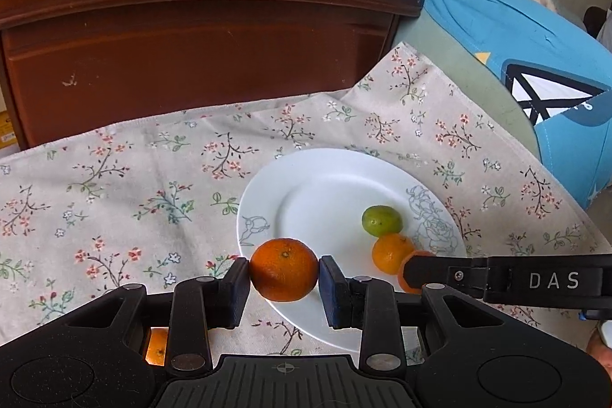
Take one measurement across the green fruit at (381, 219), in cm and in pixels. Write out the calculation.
Real span ≈ 3.3 cm
Edges: (361, 224), (400, 216)
Span in the image = √((400 − 361)² + (224 − 216)²) = 40 px
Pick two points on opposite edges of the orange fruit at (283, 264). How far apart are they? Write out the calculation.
Real span ≈ 2.9 cm
Edges: (283, 238), (283, 301)
Span in the image = 301 − 238 = 63 px
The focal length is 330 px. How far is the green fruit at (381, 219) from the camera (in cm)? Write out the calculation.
Depth = focal length × real span / span in the image = 330 × 3.3 / 40 = 27.2 cm
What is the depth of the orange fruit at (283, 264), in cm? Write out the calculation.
Depth = focal length × real span / span in the image = 330 × 2.9 / 63 = 15.2 cm
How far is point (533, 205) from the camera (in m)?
0.279
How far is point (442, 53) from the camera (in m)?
0.352
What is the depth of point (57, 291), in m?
0.189
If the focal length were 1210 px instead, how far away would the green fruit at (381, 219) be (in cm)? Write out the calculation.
Depth = focal length × real span / span in the image = 1210 × 3.3 / 40 = 99.8 cm
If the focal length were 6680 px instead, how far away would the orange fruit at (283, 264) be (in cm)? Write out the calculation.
Depth = focal length × real span / span in the image = 6680 × 2.9 / 63 = 307.5 cm
